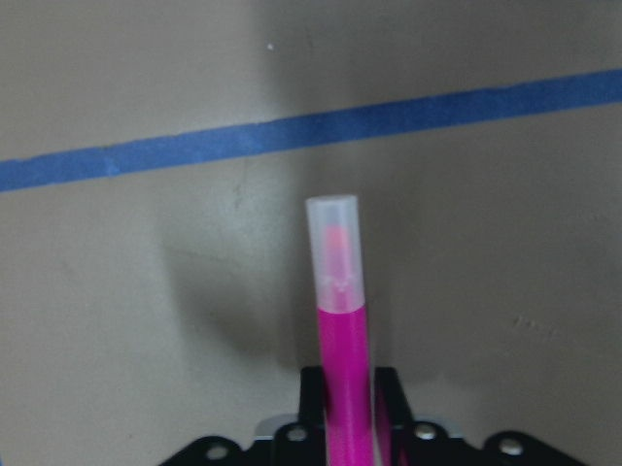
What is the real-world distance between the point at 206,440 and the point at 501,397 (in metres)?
0.108

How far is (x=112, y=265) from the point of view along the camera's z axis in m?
0.158

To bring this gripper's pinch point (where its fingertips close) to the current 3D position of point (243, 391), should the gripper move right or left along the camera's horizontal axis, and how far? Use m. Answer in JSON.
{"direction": "left", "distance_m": 0.038}

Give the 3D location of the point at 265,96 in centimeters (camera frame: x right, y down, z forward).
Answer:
(-1.5, -4.5, 14.5)

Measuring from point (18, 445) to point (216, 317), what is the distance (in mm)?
95

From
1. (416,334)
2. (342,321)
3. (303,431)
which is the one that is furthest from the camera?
(416,334)

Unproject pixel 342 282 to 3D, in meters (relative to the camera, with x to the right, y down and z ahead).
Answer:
(0.009, 0.015, 0.137)

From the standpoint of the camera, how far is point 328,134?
0.147 metres

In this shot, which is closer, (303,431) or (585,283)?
(303,431)

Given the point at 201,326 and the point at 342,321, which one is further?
the point at 201,326

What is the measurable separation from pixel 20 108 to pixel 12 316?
74 mm

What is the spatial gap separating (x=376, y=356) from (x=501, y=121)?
0.090 m

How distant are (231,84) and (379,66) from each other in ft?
0.156

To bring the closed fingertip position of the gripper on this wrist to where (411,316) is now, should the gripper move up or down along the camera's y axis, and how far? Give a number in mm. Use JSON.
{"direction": "up", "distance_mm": 29}

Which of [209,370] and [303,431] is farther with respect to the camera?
[209,370]

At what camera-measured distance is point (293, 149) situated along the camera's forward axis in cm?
14.8

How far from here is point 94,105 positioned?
0.484 feet

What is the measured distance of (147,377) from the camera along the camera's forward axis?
0.165 metres

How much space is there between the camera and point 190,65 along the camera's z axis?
0.473 feet

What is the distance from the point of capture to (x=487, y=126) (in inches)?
5.73

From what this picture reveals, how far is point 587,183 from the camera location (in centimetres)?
14.8

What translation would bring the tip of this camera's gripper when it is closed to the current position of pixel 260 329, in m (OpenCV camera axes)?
(-0.031, -0.024, 0.000)

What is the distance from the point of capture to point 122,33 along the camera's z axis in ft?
0.467

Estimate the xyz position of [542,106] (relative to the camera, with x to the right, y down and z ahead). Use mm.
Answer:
(73, -41, 144)

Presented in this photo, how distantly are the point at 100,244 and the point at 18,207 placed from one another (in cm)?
3.0

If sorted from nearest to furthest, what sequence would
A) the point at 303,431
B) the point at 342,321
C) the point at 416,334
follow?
the point at 303,431 → the point at 342,321 → the point at 416,334

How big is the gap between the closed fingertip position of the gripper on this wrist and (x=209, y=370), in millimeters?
51
